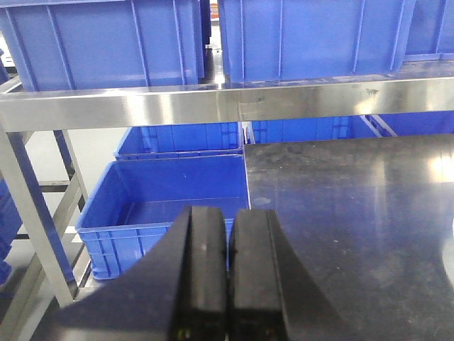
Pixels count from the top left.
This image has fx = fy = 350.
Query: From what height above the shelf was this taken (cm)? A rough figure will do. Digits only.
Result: 29
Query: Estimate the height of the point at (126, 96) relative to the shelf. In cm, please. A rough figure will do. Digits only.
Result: 10
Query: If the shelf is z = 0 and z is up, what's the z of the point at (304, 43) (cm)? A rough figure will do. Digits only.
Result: 15
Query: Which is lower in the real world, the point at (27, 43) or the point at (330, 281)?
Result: point at (330, 281)
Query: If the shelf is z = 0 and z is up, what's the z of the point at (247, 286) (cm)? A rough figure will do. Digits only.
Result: 23
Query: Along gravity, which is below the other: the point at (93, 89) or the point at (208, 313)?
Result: point at (93, 89)
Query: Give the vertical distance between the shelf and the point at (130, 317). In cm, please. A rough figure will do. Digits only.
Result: 24
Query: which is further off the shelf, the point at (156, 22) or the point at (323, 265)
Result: point at (156, 22)
